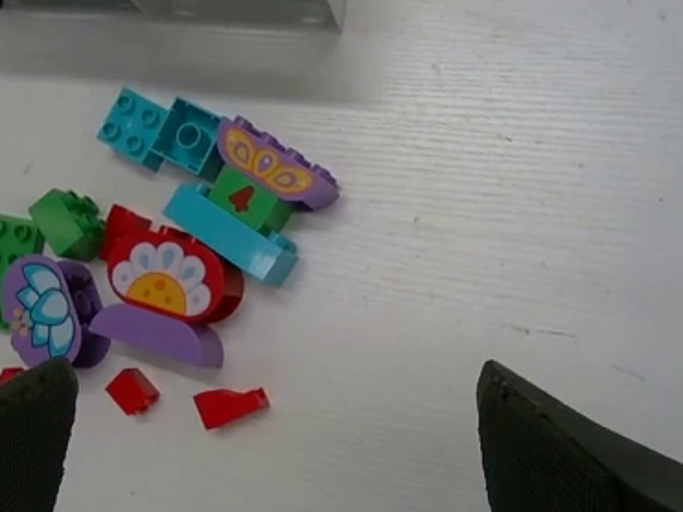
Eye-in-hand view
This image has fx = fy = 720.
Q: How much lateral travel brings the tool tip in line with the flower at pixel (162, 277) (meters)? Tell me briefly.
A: From here, 0.065 m to the left.
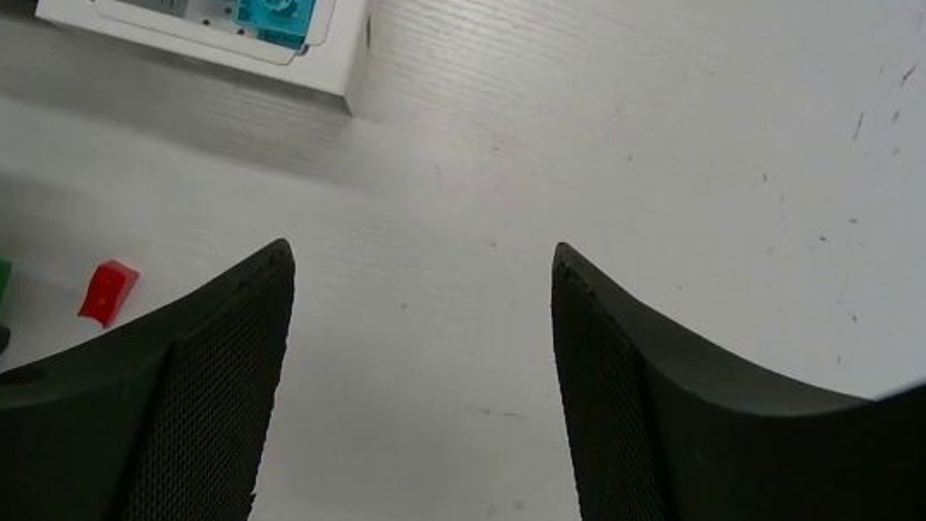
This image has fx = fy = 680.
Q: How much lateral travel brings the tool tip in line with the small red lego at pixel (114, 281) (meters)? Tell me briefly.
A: From here, 0.165 m to the left.
